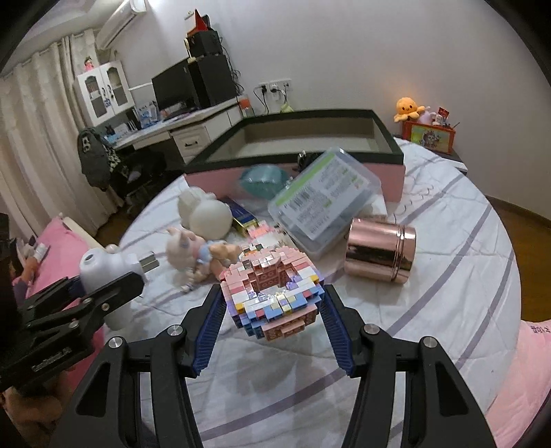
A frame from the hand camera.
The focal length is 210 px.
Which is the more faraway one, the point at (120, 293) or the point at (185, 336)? the point at (120, 293)
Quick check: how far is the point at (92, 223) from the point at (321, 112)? about 253.1 cm
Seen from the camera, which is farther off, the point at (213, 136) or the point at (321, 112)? the point at (213, 136)
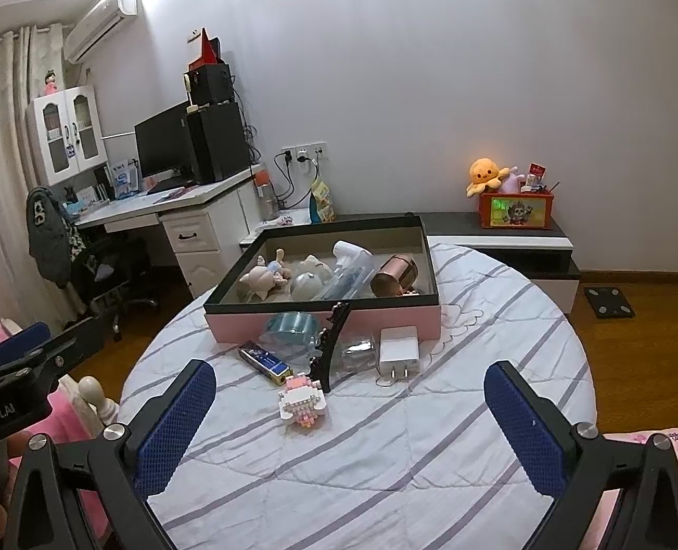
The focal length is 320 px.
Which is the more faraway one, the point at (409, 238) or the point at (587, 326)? the point at (587, 326)
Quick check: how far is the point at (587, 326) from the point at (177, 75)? about 259.1 cm
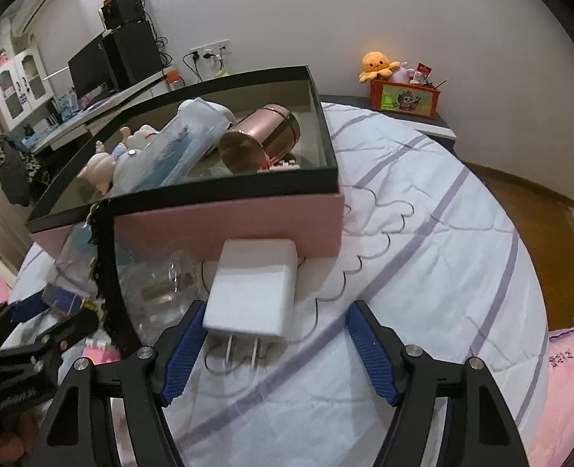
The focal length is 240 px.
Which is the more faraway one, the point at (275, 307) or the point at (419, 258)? the point at (419, 258)
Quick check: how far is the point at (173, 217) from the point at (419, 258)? about 13.9 cm
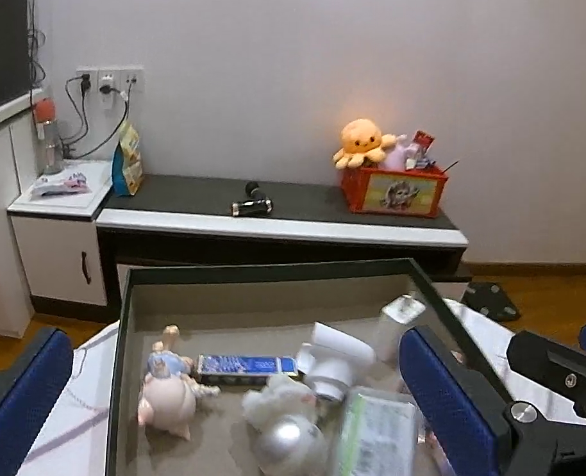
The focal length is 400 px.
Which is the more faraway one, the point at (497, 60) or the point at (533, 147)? the point at (533, 147)
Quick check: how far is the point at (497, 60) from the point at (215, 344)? about 152.2 cm
